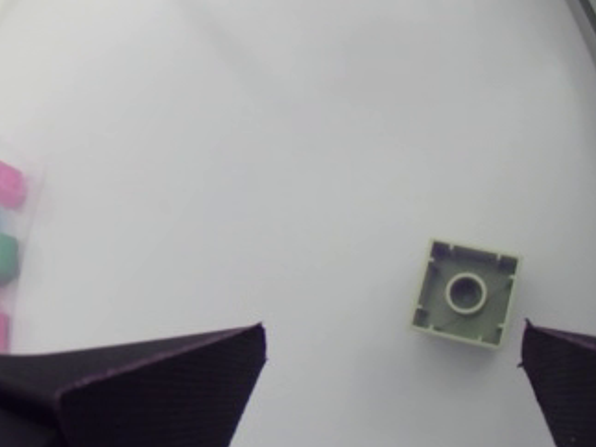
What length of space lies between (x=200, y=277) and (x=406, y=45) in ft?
0.491

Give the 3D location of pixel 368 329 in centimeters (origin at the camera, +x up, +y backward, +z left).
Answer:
(-4.1, -15.5, -2.6)

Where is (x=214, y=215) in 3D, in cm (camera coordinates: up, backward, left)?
(0.4, -20.3, 4.1)

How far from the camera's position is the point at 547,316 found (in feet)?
0.421

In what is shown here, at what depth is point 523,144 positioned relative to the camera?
14.9cm

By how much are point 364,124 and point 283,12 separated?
10.4 centimetres

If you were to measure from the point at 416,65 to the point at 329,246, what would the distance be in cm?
9.4

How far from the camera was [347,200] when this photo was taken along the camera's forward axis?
6.88 inches

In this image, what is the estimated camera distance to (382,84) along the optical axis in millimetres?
185

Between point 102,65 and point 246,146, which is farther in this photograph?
point 102,65

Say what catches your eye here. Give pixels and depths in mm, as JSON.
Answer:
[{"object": "lone pale green brick", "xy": [465, 290], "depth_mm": 129}]

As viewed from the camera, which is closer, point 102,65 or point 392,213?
point 392,213

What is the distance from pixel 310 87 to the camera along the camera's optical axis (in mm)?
202

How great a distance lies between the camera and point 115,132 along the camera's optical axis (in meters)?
0.262

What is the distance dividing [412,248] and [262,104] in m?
0.109

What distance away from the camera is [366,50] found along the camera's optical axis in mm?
195

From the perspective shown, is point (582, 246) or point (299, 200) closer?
point (582, 246)

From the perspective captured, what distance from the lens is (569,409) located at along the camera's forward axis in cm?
6.8
